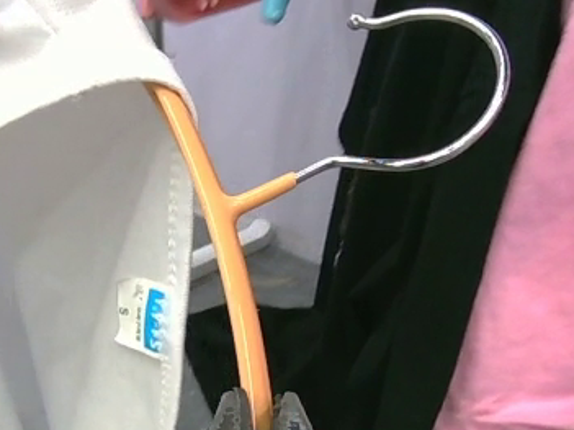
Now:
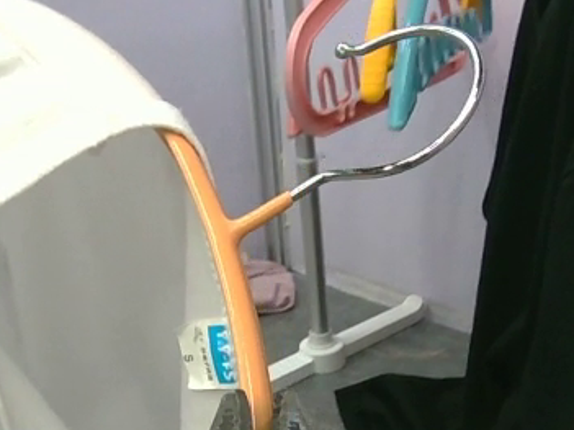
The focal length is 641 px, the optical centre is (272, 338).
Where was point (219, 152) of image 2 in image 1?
hidden
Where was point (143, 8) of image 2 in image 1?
out of view
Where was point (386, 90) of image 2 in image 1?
out of view
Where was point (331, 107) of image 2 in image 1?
out of view
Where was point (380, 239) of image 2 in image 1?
[228, 157]
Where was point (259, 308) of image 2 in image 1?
hidden
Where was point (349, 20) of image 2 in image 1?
out of view
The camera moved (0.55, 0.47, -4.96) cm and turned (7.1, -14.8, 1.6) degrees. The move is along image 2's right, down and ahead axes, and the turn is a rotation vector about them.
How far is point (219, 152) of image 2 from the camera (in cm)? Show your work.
Same point in image 1: hidden, so can't triangulate
Estimated depth: about 101.2 cm
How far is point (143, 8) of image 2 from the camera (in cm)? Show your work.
Same point in image 1: out of view, so can't triangulate
Estimated depth: about 85.8 cm
